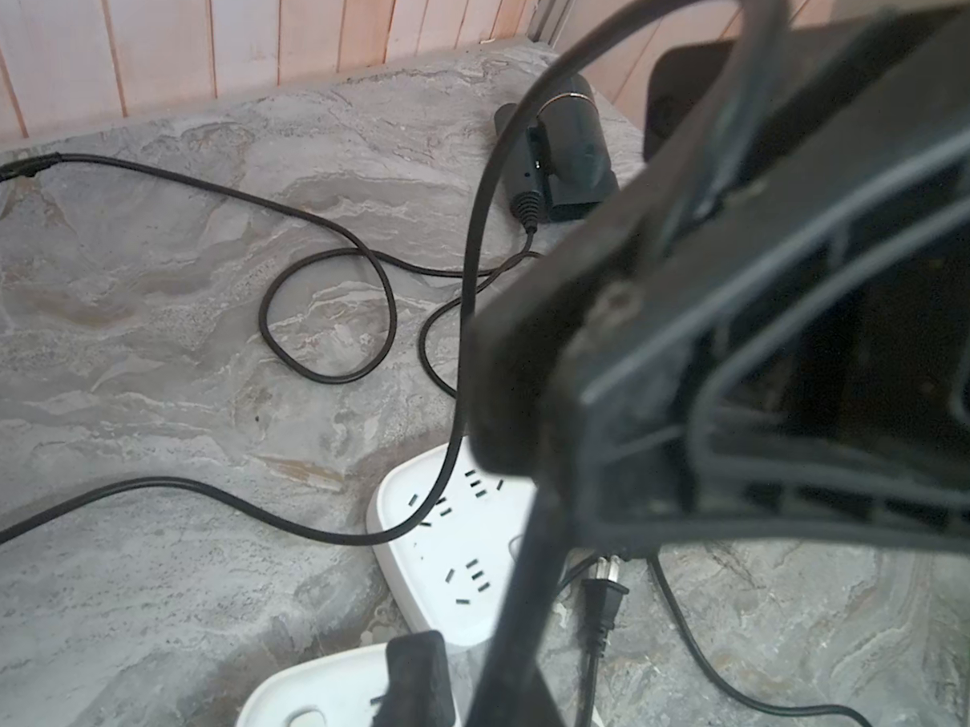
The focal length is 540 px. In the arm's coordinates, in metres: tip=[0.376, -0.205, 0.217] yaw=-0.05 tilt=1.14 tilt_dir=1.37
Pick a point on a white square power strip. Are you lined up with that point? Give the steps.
White square power strip: pixel (445, 565)
Where the gripper would land if lowered vertically: (466, 669)
Offset right in the picture ≈ 0.044 m (as if seen from straight overhead; perspective puts the point's pixel left of the landing spot)
Offset up in the picture ≈ 0.072 m
Picture right, in the arm's axes = (cos(yaw), sin(yaw)) = (cos(-0.05), sin(-0.05)) = (0.999, -0.050)
Picture up, in the arm's axes = (-sin(yaw), cos(yaw)) = (0.050, 0.999)
Move = offset right × picture right + offset up × picture up = 0.044 × (0.999, -0.050) + 0.072 × (0.050, 0.999) = (0.048, 0.070) m
Target = tip + move = (0.376, -0.205) + (0.048, 0.070) = (0.424, -0.135) m
Length of the move = √(0.048² + 0.070²) = 0.085 m
Lined up (within 0.02 m)? 0.085 ≥ 0.02, so no
